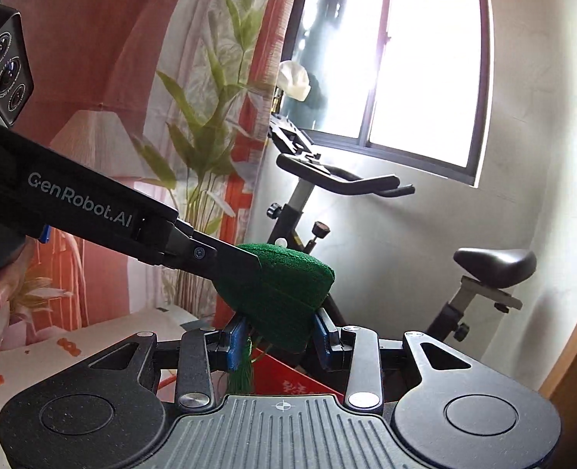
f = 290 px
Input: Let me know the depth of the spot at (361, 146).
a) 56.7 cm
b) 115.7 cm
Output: b) 115.7 cm
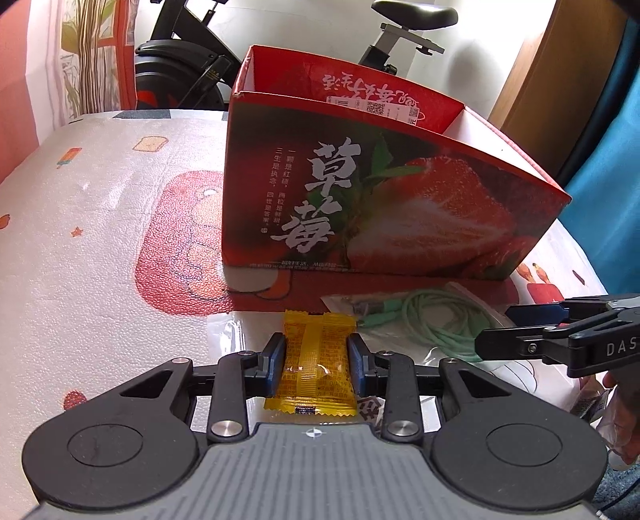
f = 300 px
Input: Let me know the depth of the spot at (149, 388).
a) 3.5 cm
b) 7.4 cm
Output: b) 7.4 cm
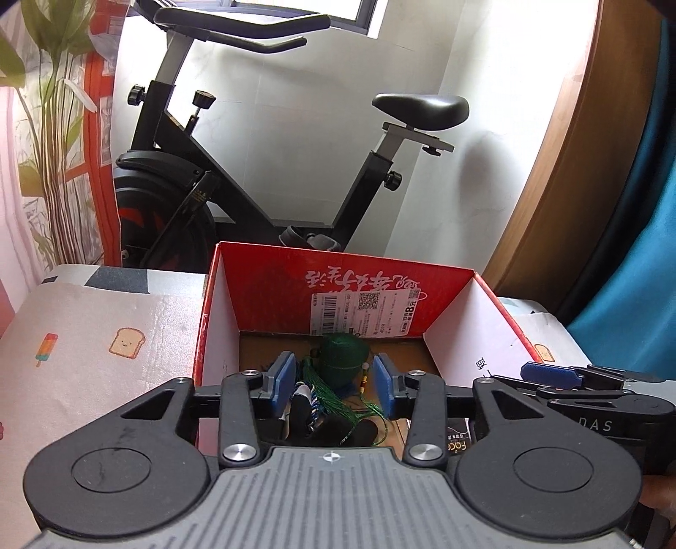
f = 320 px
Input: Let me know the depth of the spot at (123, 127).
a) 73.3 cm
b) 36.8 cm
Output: a) 73.3 cm
